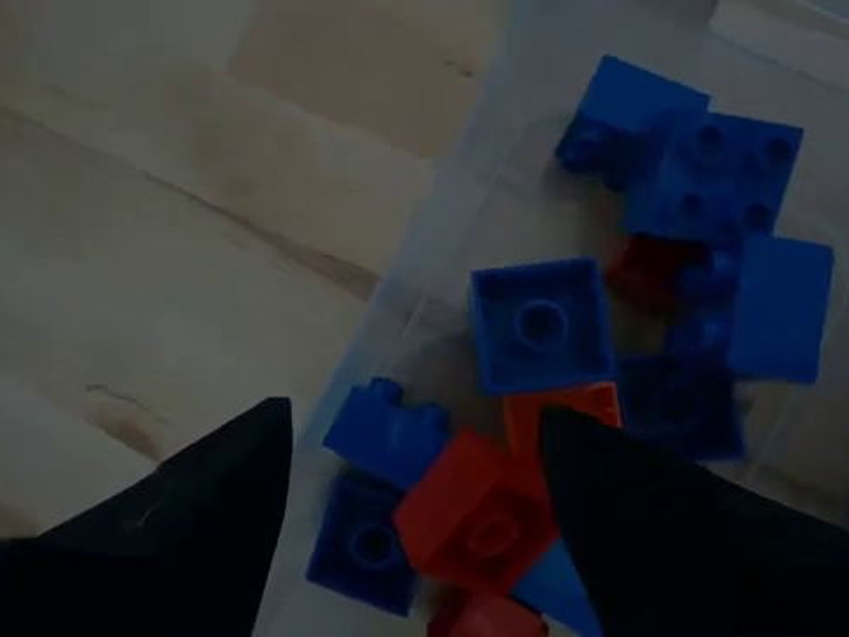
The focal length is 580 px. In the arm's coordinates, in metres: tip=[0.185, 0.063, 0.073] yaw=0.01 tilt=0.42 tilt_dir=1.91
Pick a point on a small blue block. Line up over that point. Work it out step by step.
Small blue block: at (549, 590)
Spot straight below the gripper: (435, 385)
Error right in the picture ≈ 0.030 m
Error up in the picture ≈ -0.050 m
Picture right, in the arm's axes = (cos(yaw), sin(yaw)) = (cos(0.01), sin(0.01)) = (1.000, 0.010)
Picture up, in the arm's axes = (-sin(yaw), cos(yaw)) = (-0.010, 1.000)
Move = error right * picture right + error up * picture up = 0.030 * (1.000, 0.010) + (-0.050) * (-0.010, 1.000) = (0.030, -0.050) m
Goal = tip + move = (0.185, 0.063) + (0.030, -0.050) = (0.215, 0.013) m
Distance to move = sqrt(0.030^2 + (-0.050)^2) = 0.058 m
Lined up to begin with (within 0.02 m)? 0.058 >= 0.02, so no
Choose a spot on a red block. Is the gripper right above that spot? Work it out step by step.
Red block: at (474, 519)
Spot straight below the gripper: (435, 385)
Error right in the picture ≈ 0.011 m
Error up in the picture ≈ -0.028 m
Picture right, in the arm's axes = (cos(yaw), sin(yaw)) = (cos(0.01), sin(0.01)) = (1.000, 0.010)
Picture up, in the arm's axes = (-sin(yaw), cos(yaw)) = (-0.010, 1.000)
Move = error right * picture right + error up * picture up = 0.011 * (1.000, 0.010) + (-0.028) * (-0.010, 1.000) = (0.011, -0.028) m
Goal = tip + move = (0.185, 0.063) + (0.011, -0.028) = (0.196, 0.035) m
Distance to move = sqrt(0.011^2 + (-0.028)^2) = 0.030 m
Lined up (within 0.02 m)? 0.030 >= 0.02, so no
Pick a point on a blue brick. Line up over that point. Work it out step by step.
Blue brick: at (628, 98)
Spot straight below the gripper: (435, 385)
Error right in the picture ≈ 0.056 m
Error up in the picture ≈ 0.084 m
Picture right, in the arm's axes = (cos(yaw), sin(yaw)) = (cos(0.01), sin(0.01)) = (1.000, 0.010)
Picture up, in the arm's axes = (-sin(yaw), cos(yaw)) = (-0.010, 1.000)
Move = error right * picture right + error up * picture up = 0.056 * (1.000, 0.010) + 0.084 * (-0.010, 1.000) = (0.055, 0.085) m
Goal = tip + move = (0.185, 0.063) + (0.055, 0.085) = (0.240, 0.148) m
Distance to move = sqrt(0.055^2 + 0.085^2) = 0.101 m
Lined up to begin with (within 0.02 m)? 0.101 >= 0.02, so no
